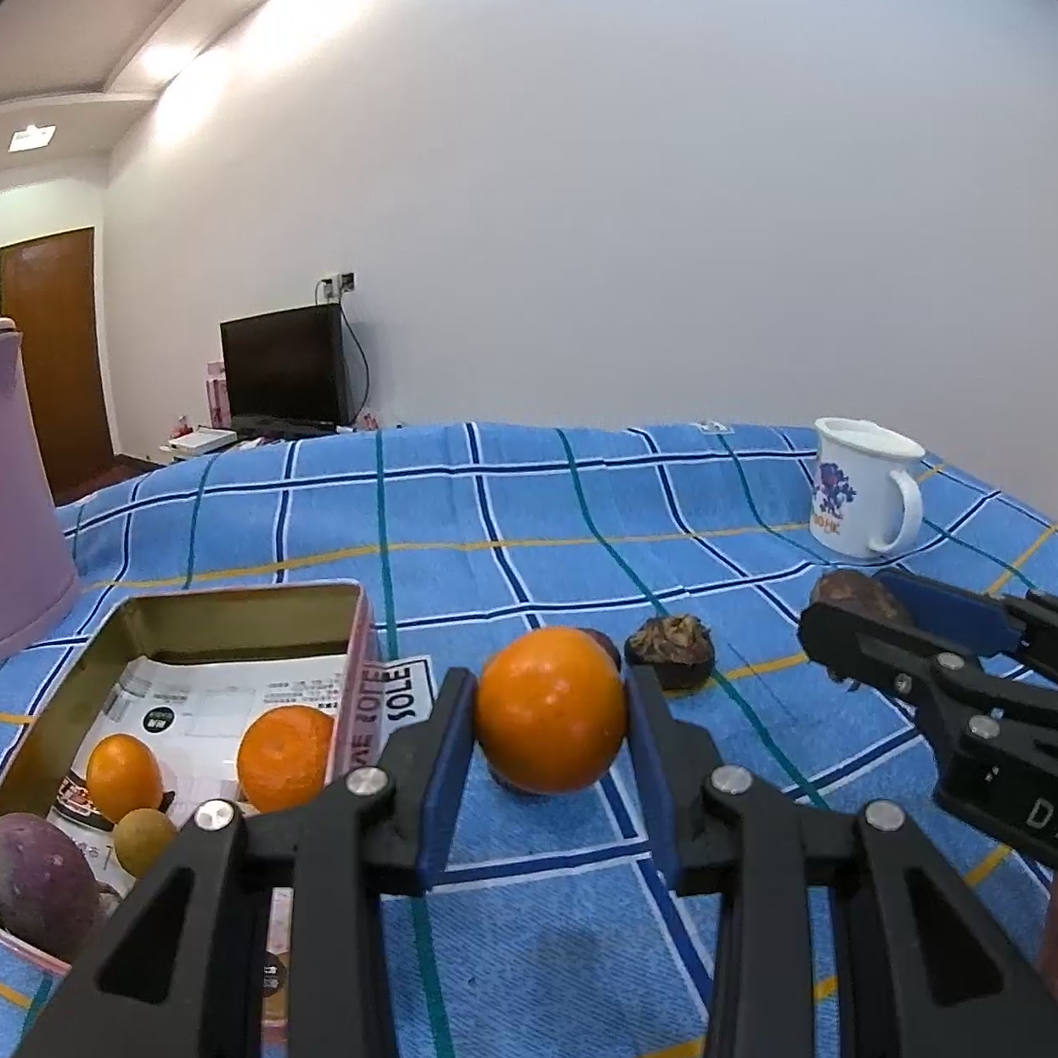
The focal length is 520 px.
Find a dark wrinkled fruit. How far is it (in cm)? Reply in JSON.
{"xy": [675, 646], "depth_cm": 23.9}
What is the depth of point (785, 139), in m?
0.883
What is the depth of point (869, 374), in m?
1.055
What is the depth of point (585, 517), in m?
0.405
